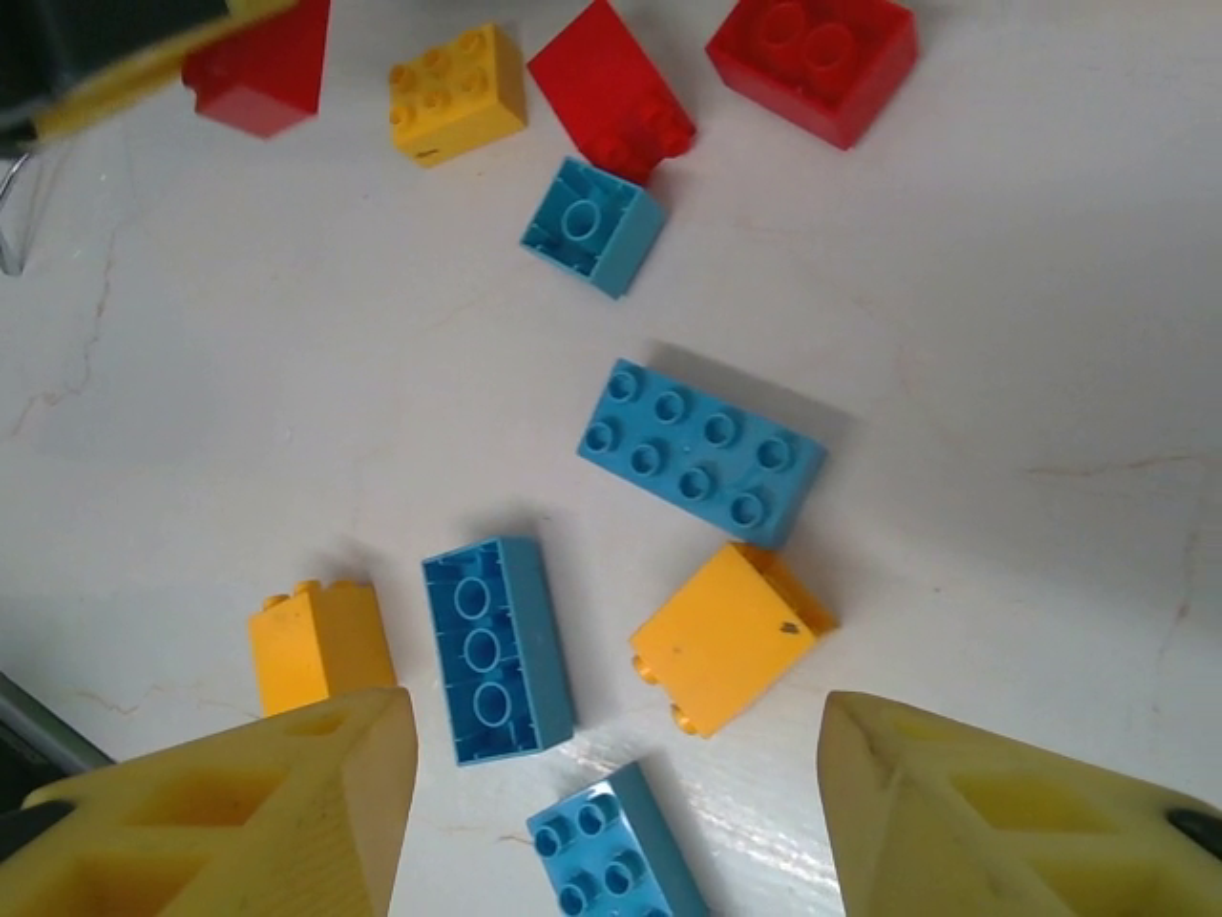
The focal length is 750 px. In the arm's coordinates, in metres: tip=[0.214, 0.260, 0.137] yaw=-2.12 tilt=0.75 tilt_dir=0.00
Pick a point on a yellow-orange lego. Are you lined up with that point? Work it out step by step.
Yellow-orange lego: at (732, 631)
Spot straight below the gripper: (791, 658)
Gap right in the image ≈ -0.014 m
Gap up in the image ≈ 0.006 m
Image right, in the arm's axes = (cos(yaw), sin(yaw)) = (cos(-2.12), sin(-2.12)) = (-0.522, -0.853)
Image up, in the arm's axes = (-sin(yaw), cos(yaw)) = (0.853, -0.522)
Move = gap right · image right + gap up · image up = -0.014 · (-0.522, -0.853) + 0.006 · (0.853, -0.522) = (0.012, 0.009) m
New position = tip + move = (0.214, 0.260) + (0.012, 0.009) = (0.226, 0.269) m
Distance to move = √(0.012² + 0.009²) = 0.015 m
Lined up (within 0.02 m)? 0.015 < 0.02, so yes
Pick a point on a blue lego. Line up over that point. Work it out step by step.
Blue lego: at (499, 644)
Spot straight below the gripper: (791, 658)
Gap right in the image ≈ -0.090 m
Gap up in the image ≈ -0.001 m
Image right, in the arm's axes = (cos(yaw), sin(yaw)) = (cos(-2.12), sin(-2.12)) = (-0.522, -0.853)
Image up, in the arm's axes = (-sin(yaw), cos(yaw)) = (0.853, -0.522)
Move = gap right · image right + gap up · image up = -0.090 · (-0.522, -0.853) + (-0.001) · (0.853, -0.522) = (0.046, 0.077) m
New position = tip + move = (0.214, 0.260) + (0.046, 0.077) = (0.260, 0.337) m
Distance to move = √(0.046² + 0.077²) = 0.090 m
Lined up already (within 0.02 m)? 0.090 ≥ 0.02, so no
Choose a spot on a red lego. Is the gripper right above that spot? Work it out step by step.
Red lego: at (608, 94)
Spot straight below the gripper: (791, 658)
Gap right in the image ≈ -0.047 m
Gap up in the image ≈ 0.159 m
Image right, in the arm's axes = (cos(yaw), sin(yaw)) = (cos(-2.12), sin(-2.12)) = (-0.522, -0.853)
Image up, in the arm's axes = (-sin(yaw), cos(yaw)) = (0.853, -0.522)
Move = gap right · image right + gap up · image up = -0.047 · (-0.522, -0.853) + 0.159 · (0.853, -0.522) = (0.160, -0.043) m
New position = tip + move = (0.214, 0.260) + (0.160, -0.043) = (0.374, 0.217) m
Distance to move = √(0.160² + (-0.043)²) = 0.166 m
Lined up (within 0.02 m)? 0.166 ≥ 0.02, so no
